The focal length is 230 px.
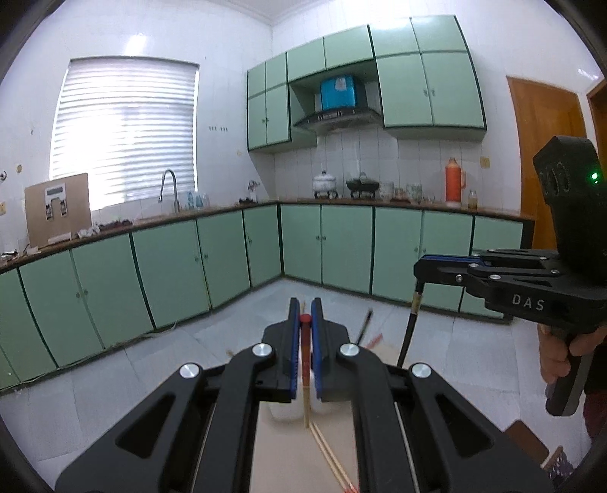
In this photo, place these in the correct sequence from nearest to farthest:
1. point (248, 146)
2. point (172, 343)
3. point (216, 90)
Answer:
1. point (172, 343)
2. point (216, 90)
3. point (248, 146)

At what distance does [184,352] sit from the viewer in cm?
120.6

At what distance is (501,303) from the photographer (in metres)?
0.085

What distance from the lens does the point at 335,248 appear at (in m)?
1.934

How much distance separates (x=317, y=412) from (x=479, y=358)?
1.217 metres

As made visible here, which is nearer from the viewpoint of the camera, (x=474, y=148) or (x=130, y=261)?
(x=130, y=261)

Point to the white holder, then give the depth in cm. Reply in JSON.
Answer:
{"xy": [283, 412], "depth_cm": 34.0}

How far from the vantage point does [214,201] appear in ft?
7.285

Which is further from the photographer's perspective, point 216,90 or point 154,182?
point 216,90

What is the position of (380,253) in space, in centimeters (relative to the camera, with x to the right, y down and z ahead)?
(56.7, 3.6, 169.3)

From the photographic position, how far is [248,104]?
2.281m

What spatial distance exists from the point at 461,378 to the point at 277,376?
132.1cm

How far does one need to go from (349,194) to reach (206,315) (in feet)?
5.808

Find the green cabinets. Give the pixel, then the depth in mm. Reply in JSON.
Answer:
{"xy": [228, 262], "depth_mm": 1793}

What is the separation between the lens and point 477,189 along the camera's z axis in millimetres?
1546

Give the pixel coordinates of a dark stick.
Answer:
(365, 322)

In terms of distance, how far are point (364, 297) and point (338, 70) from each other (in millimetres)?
2021

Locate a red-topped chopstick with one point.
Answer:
(304,364)

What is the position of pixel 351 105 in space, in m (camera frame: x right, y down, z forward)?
(0.406, -1.273, 1.758)

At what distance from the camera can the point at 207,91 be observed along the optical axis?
1878 mm

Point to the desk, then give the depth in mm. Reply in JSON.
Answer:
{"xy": [288, 448], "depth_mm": 287}

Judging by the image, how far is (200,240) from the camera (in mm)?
1556
